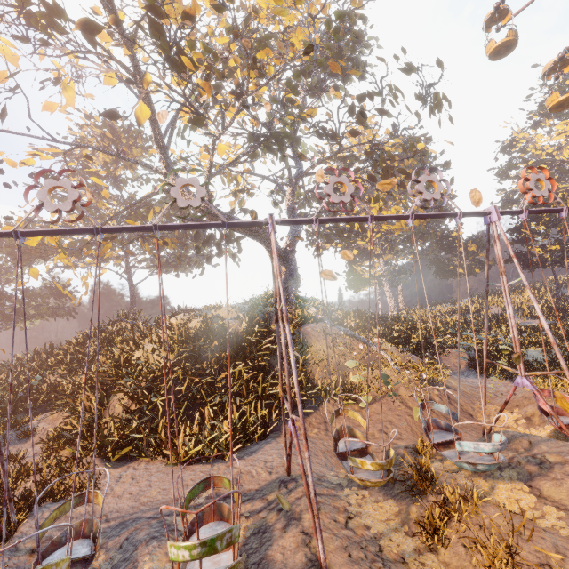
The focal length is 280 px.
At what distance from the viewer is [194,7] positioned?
10195 millimetres

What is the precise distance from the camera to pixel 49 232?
5574 millimetres

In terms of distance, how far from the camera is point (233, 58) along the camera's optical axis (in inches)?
590

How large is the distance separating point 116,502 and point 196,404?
426 cm

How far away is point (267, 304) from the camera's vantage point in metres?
18.1

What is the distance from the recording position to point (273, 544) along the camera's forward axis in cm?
529

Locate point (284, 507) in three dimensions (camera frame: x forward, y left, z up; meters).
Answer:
(4.51, -0.01, -3.53)

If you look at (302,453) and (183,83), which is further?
(183,83)

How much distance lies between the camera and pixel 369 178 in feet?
82.5

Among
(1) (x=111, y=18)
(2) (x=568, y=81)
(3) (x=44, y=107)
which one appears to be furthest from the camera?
(2) (x=568, y=81)

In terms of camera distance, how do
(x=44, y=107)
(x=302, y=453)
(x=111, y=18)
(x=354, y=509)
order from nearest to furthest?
(x=354, y=509) → (x=302, y=453) → (x=111, y=18) → (x=44, y=107)

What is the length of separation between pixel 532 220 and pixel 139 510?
40044mm

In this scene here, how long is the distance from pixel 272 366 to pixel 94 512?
736 centimetres

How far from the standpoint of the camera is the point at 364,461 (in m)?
5.97

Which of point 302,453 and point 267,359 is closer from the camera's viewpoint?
point 302,453

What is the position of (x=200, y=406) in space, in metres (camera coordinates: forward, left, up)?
(11.10, 3.28, -4.77)

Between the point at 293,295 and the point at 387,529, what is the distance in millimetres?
16219

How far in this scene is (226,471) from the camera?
7.68 meters

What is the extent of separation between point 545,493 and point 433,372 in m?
6.16

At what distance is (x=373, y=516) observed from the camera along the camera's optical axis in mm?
5988

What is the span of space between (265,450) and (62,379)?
15.5m

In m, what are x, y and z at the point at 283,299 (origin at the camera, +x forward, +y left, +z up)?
(5.78, 0.03, -0.30)

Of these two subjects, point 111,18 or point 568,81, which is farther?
point 568,81
